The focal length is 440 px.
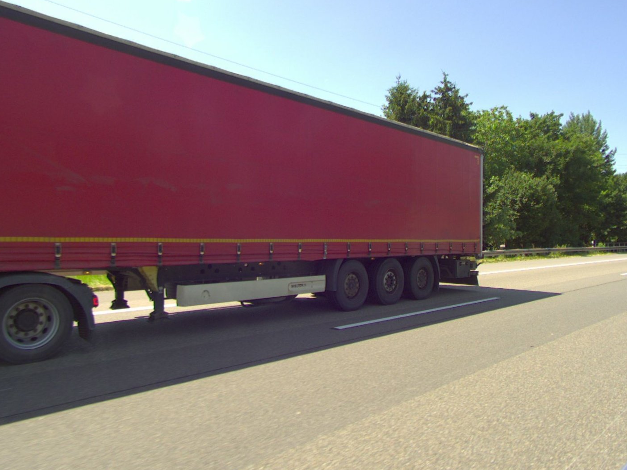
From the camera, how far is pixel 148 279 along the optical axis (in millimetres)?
7857

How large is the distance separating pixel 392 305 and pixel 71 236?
6.61m

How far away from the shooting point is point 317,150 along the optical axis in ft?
27.2

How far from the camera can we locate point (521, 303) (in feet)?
33.8

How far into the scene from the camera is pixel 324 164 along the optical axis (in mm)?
8433

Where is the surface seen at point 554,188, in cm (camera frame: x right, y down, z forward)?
(2235, -421, 4254)

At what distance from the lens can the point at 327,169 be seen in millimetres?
8447

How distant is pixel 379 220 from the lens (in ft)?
31.4

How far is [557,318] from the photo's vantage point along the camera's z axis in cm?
828

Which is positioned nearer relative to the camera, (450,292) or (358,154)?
(358,154)

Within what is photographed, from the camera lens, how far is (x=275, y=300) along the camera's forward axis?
7952 millimetres

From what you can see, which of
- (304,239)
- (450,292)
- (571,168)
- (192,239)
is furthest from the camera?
(571,168)

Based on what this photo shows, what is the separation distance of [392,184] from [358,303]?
8.78 ft

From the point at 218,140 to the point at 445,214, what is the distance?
6804 mm

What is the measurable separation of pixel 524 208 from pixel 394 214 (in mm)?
36236

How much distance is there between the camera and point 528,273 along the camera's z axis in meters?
18.8

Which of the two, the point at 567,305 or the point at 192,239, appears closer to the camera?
the point at 192,239

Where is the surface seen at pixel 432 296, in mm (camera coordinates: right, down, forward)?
(2933, 1473, 11151)

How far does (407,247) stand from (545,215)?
35833mm

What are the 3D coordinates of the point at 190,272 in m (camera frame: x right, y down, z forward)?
(-1.94, 0.57, 6.93)

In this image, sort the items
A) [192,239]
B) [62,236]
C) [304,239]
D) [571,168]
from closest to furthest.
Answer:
1. [62,236]
2. [192,239]
3. [304,239]
4. [571,168]

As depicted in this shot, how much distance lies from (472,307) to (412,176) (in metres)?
3.11

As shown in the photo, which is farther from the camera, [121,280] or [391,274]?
[391,274]
